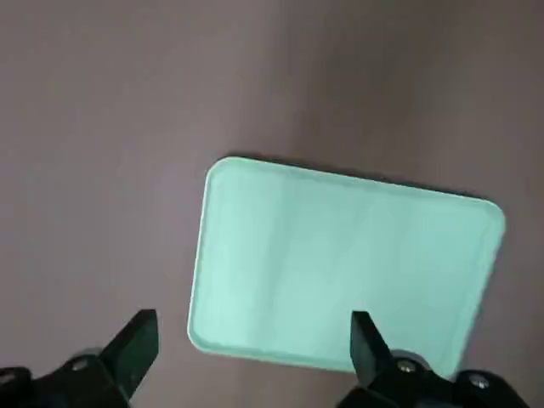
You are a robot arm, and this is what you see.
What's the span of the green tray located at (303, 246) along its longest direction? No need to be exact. 15 inches.
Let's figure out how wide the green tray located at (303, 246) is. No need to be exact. 11 inches.
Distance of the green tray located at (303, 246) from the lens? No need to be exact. 17 inches.
